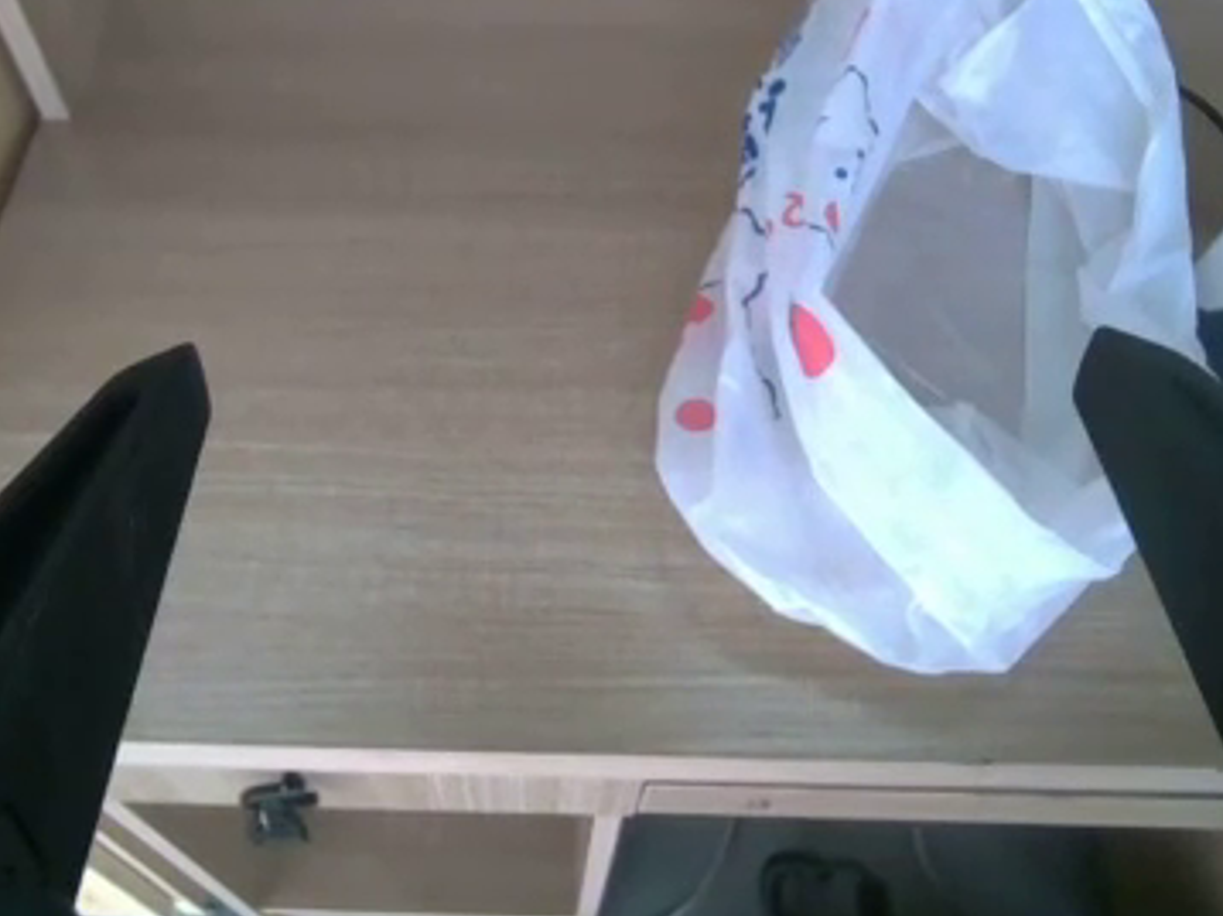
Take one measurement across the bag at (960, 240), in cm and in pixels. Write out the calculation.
Physical span ≈ 20.2 cm
Opposite edges: (738, 174), (1193, 309)
Span in the image = √((1193 - 738)² + (309 - 174)²) = 475 px
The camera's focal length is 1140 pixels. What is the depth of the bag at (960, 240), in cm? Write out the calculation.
Distance from the camera = focal length × physical span / span in the image = 1140 × 20.2 / 475 = 48.5 cm
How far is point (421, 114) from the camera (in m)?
0.582
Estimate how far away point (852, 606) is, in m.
0.391
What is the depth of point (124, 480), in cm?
10.6
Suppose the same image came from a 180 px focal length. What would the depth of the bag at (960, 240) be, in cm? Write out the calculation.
Distance from the camera = focal length × physical span / span in the image = 180 × 20.2 / 475 = 7.7 cm
